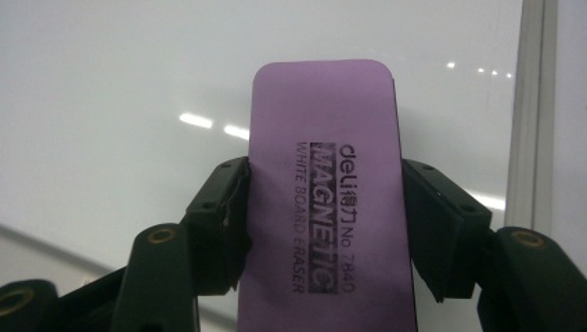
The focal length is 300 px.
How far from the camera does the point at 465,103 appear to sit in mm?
159

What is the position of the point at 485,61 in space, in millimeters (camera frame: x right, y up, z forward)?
(108, 58, 167)

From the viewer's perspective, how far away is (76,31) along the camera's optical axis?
0.683ft

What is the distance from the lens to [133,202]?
6.20 inches

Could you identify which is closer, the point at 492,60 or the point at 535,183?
the point at 535,183

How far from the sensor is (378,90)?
0.299ft

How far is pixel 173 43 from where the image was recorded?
0.637 ft

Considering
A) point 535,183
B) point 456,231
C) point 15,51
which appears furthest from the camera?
point 15,51

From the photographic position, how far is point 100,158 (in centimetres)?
16.9

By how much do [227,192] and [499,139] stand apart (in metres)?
0.143

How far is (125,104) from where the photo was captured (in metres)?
0.181

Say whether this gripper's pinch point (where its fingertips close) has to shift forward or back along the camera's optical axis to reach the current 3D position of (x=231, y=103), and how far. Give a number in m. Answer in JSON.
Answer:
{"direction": "forward", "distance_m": 0.061}

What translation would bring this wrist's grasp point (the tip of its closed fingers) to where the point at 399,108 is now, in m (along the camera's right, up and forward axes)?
(0.048, 0.037, 0.049)

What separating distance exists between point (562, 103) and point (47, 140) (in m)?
0.290

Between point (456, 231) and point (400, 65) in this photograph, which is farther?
point (400, 65)

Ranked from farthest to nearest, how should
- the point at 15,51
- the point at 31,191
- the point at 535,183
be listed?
1. the point at 15,51
2. the point at 31,191
3. the point at 535,183

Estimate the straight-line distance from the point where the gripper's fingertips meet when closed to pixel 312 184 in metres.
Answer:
0.027

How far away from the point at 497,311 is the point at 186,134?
0.156m

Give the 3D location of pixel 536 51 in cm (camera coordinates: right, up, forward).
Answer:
(13.6, 6.3, 16.6)

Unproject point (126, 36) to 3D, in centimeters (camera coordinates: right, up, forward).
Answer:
(-11.2, 8.7, 20.1)

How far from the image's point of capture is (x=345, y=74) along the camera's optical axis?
9.3cm

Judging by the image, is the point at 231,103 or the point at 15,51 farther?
the point at 15,51

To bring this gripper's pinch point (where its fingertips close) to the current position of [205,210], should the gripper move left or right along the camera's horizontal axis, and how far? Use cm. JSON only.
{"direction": "left", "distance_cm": 2.8}

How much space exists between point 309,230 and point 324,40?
0.138 metres

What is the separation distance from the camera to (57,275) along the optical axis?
0.140 m

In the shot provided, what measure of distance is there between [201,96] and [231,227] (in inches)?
4.88
